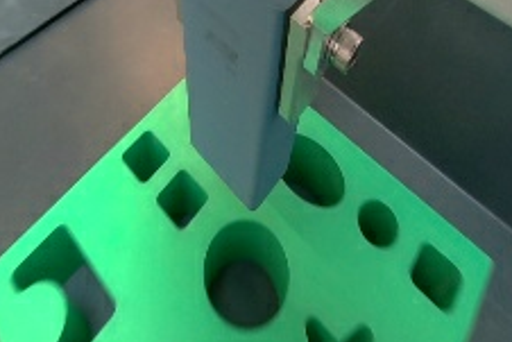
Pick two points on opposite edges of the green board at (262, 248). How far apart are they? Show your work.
True size ≈ 29.4 cm
Opposite edges: (12, 248), (476, 248)
Apparent size = 476 − 12 = 464 px
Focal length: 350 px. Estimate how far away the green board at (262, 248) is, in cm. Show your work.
Distance from the camera = focal length × true size / apparent size = 350 × 29.4 / 464 = 22.2 cm
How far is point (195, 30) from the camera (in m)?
0.146
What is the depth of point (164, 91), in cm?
35.1
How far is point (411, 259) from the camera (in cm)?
21.9
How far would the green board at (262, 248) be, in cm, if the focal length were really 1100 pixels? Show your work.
Distance from the camera = focal length × true size / apparent size = 1100 × 29.4 / 464 = 69.7 cm
